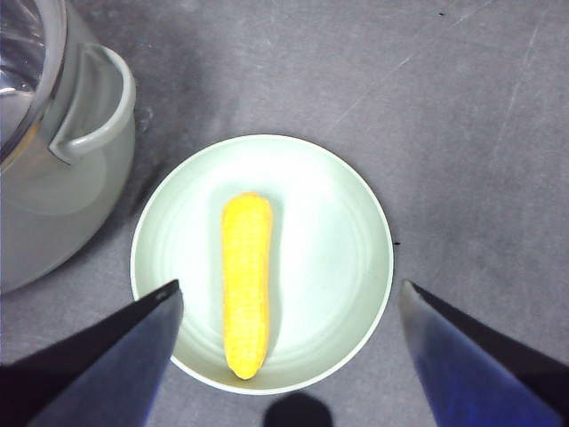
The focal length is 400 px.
Estimate the camera's range to the plate near <339, 257>.
A) 0.490 meters B) 0.331 meters
=> B
Between the plate near <339, 257> and point <444, 60>, how far is it?
A) 0.226 meters B) 0.106 meters
=> A
Point <455, 246> and point <97, 366>: which of them is farther from the lens?
A) point <97, 366> B) point <455, 246>
=> B
From this vantage point, how far off is point <444, 60>?
A) 0.396 meters B) 0.191 meters
=> A
Between point <455, 246> and point <97, 366>, what's the distance?
A) 0.315 meters B) 0.525 meters C) 0.189 meters
=> A
